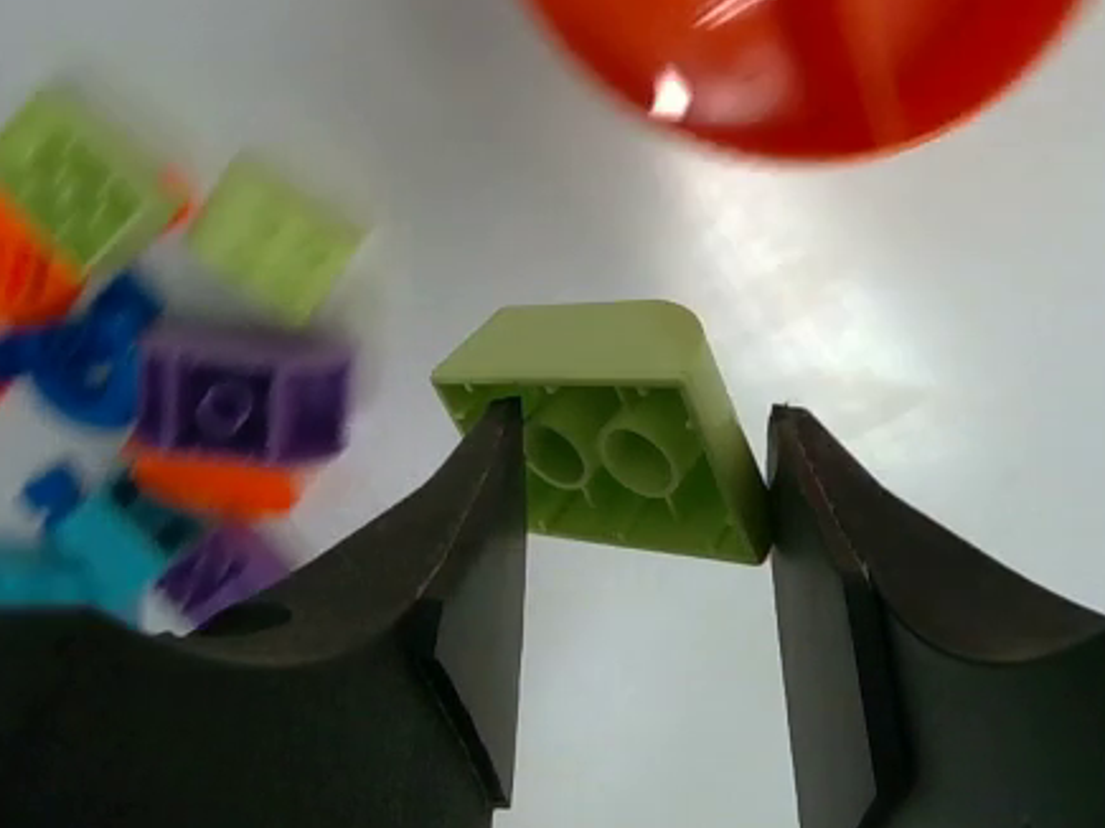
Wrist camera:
- Subtracting the camera distance of the purple brick at x=234, y=562 from that of the lime green lego at x=641, y=460, is the result negative or positive?
= negative
- Starting a slow downward pan at the top of the picture, which would a viewer see before the other: the lime green brick at x=82, y=181 or the lime green lego at x=641, y=460?
= the lime green brick
- Numbering the items starting from the image's right edge, which gets number 1, the lime green brick at x=82, y=181 or the lime green lego at x=641, y=460?
= the lime green lego
- After a horizontal flip of the picture, would the lime green lego at x=641, y=460 sit further to the right or left than the lime green brick at x=82, y=181?
= left
- If a torch held at the camera lights two identical objects, which ends up lit more strongly, the purple brick at x=234, y=562 or the lime green lego at x=641, y=460?
= the lime green lego
- Which is nearer to bumping into the top border of the picture: the lime green lego at x=641, y=460 or the lime green brick at x=82, y=181?
= the lime green brick
